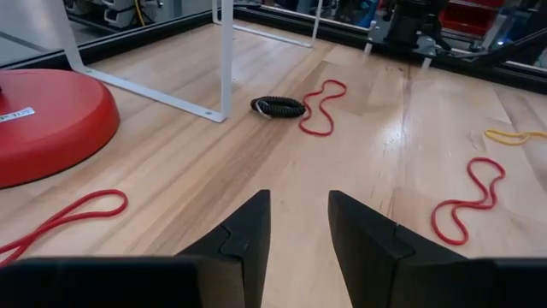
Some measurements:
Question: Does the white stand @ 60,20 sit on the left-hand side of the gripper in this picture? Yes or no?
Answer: yes

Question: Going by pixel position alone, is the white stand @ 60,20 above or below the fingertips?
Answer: above

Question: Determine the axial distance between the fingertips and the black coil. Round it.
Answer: 8 in

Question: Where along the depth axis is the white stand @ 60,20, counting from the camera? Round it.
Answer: 12 in

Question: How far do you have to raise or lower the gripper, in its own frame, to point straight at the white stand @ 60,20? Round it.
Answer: up: 4 in

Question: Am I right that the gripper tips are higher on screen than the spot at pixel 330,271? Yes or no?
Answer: yes

